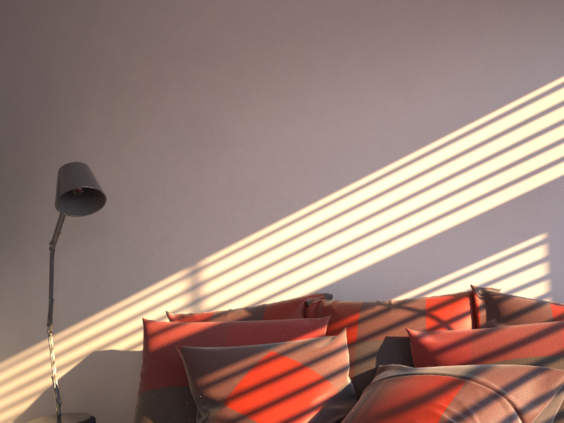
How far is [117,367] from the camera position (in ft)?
10.2

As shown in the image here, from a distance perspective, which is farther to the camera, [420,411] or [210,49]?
[210,49]

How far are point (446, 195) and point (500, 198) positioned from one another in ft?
0.71

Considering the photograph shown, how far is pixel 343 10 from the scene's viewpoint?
279 cm

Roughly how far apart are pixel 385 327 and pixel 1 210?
2262 mm

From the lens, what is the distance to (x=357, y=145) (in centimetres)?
273

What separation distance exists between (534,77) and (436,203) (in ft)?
2.05

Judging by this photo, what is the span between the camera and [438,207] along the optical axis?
8.47 feet

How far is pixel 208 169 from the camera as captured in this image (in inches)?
118

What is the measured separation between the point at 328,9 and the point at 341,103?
16.6 inches

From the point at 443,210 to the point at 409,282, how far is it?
333 mm

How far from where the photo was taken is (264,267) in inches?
112

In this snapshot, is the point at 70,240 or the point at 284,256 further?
the point at 70,240

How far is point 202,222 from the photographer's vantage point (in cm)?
298

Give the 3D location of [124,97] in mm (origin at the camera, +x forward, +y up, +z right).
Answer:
(3189, 564, -782)

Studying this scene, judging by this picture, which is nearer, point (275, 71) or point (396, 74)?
point (396, 74)

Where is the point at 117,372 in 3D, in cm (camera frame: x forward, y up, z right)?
(310, -81, -82)

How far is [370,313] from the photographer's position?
7.70 feet

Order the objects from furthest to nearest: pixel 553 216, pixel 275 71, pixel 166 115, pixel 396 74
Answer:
pixel 166 115 > pixel 275 71 > pixel 396 74 > pixel 553 216

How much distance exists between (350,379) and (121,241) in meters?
1.51

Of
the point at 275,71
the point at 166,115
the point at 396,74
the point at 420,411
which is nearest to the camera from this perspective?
the point at 420,411

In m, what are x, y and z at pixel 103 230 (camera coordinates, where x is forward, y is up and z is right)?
(3.19, -0.10, -0.90)

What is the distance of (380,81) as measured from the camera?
2.71m
